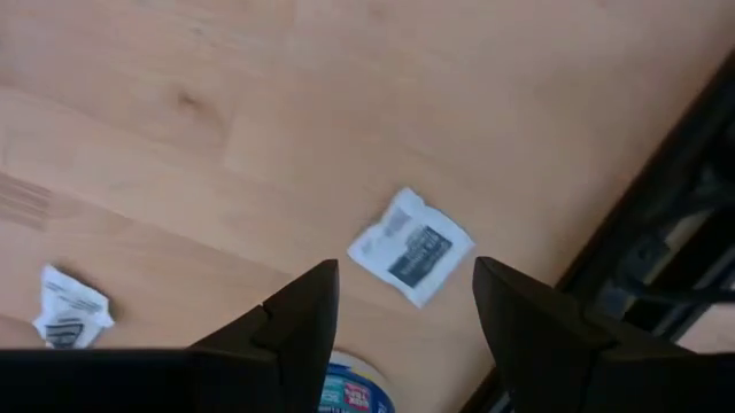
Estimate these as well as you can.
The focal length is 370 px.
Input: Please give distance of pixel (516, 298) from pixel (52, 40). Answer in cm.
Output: 21.9 cm
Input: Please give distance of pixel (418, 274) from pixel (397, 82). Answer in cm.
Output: 10.8 cm
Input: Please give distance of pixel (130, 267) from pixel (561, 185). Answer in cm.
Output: 24.7 cm
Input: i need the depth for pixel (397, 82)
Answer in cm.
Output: 17.6 cm
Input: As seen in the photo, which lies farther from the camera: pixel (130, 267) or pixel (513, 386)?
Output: pixel (130, 267)
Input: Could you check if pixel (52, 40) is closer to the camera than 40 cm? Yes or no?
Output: yes
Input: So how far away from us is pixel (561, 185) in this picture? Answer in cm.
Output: 19.7 cm
